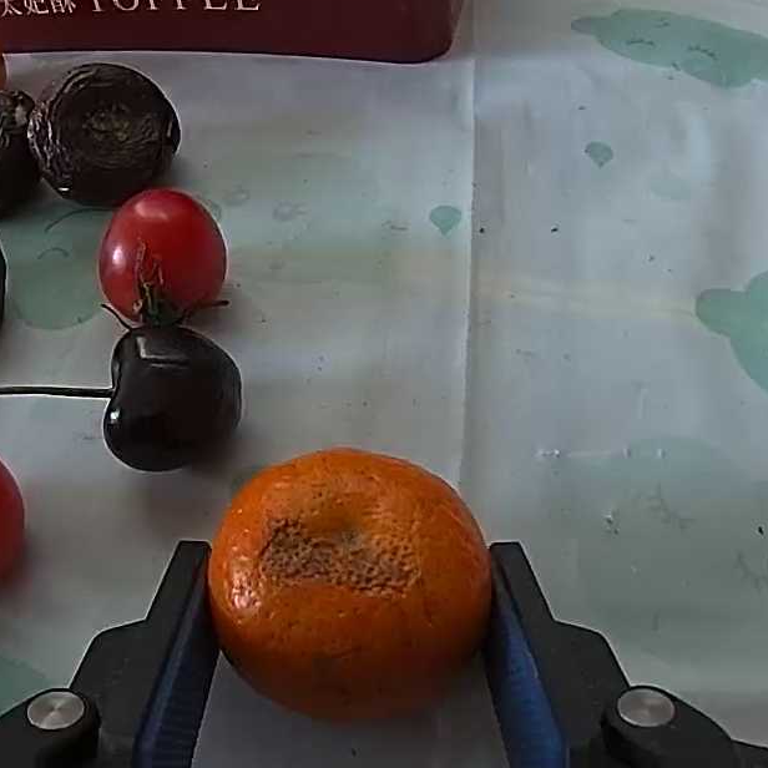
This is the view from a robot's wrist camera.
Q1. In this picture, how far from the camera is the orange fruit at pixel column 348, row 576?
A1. 96 millimeters

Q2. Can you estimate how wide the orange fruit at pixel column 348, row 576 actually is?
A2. 38 millimeters

